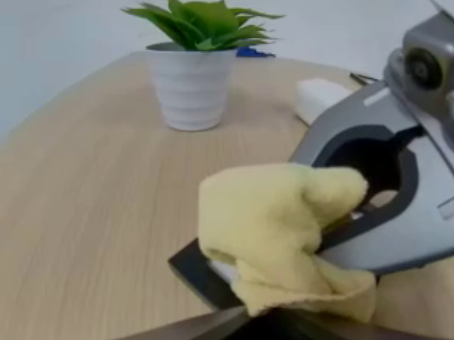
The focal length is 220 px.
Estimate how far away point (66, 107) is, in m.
0.29
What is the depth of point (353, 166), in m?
0.12
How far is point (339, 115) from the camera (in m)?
0.11
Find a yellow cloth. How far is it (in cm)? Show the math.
Location: (261, 216)
Edge pixels: (287, 164), (287, 305)
Apparent span = 305 - 164 = 141 px
Real span ~ 5.3 cm
Distance from the camera = focal length * real span / apparent span = 220 * 5.3 / 141 = 8.3 cm
